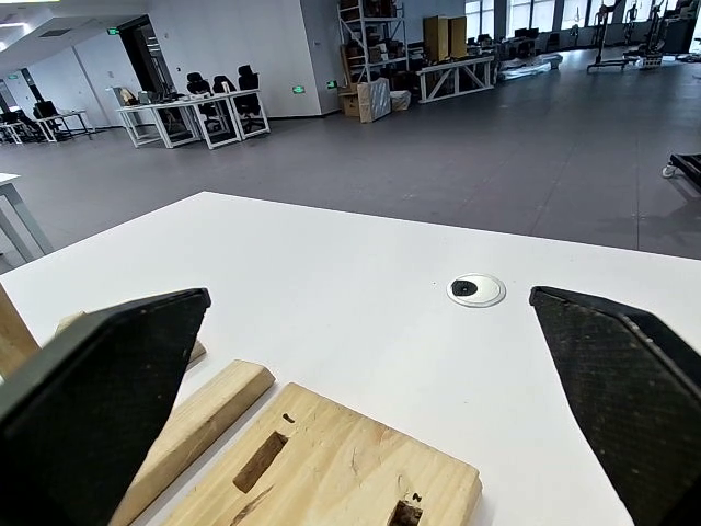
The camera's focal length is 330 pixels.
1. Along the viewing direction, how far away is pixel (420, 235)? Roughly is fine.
46 cm.
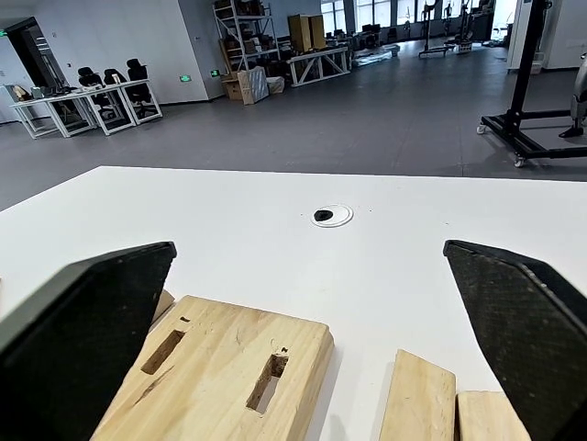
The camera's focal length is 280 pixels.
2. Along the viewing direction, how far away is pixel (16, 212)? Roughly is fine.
57 cm.
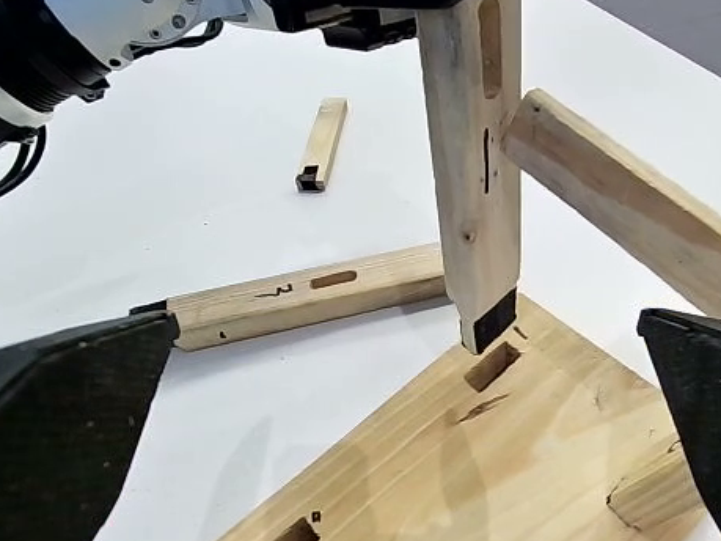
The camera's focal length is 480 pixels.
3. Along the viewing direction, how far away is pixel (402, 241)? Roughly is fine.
37 cm.
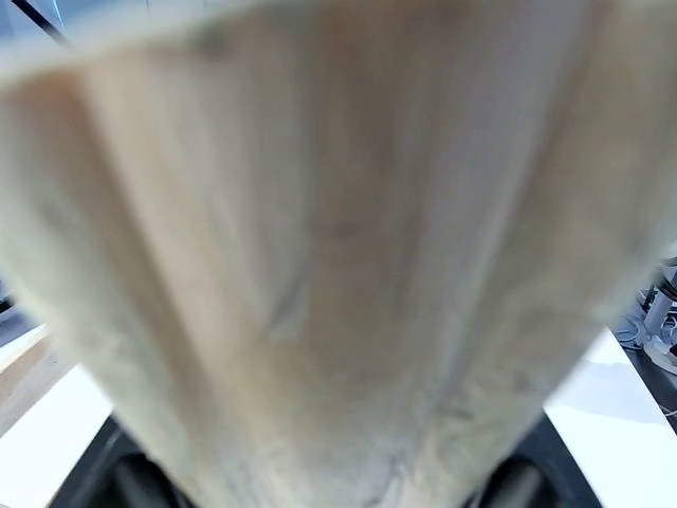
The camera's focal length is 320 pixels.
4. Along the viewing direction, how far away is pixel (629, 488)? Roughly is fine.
21 cm.
